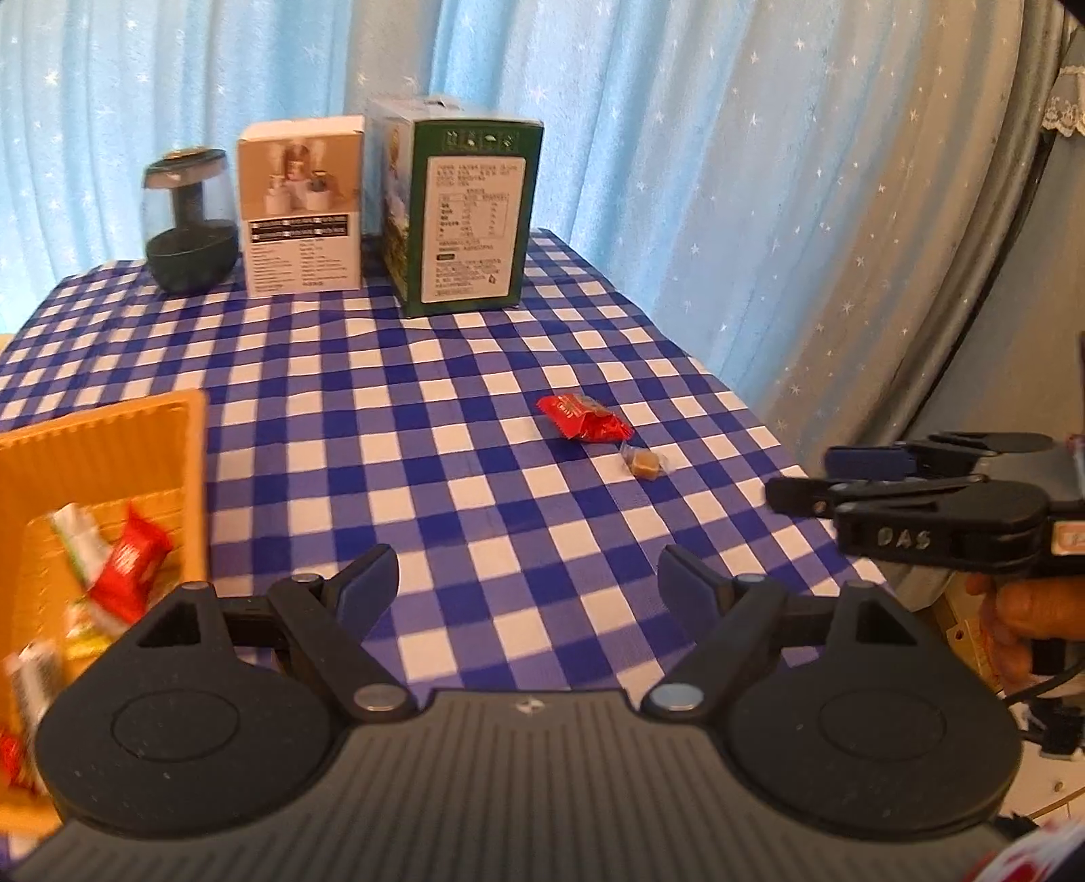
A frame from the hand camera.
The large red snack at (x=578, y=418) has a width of 3.3 centimetres.
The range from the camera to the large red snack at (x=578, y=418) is 37.6 centimetres.
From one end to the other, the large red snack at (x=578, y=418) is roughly 7.5 centimetres.
